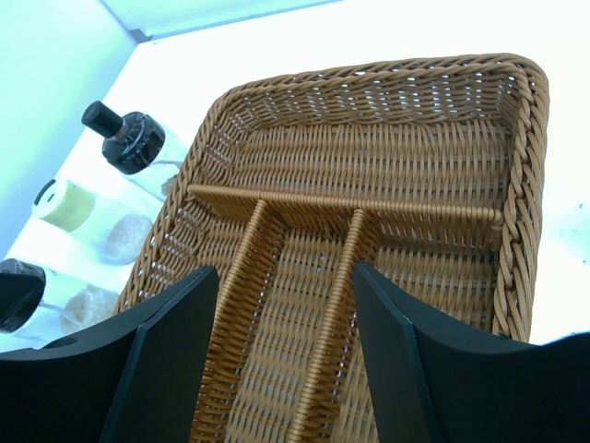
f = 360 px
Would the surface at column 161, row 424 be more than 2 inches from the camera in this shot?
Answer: yes
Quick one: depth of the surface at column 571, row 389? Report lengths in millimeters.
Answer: Looks like 36 millimeters.
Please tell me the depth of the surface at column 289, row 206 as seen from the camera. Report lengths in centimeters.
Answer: Around 28.2 centimeters.
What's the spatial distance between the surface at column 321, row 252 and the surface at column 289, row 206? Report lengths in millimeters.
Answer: Best guess: 51 millimeters.
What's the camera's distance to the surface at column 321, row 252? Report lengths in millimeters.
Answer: 305 millimeters or so.
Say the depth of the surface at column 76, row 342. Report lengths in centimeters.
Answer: 7.2 centimeters.
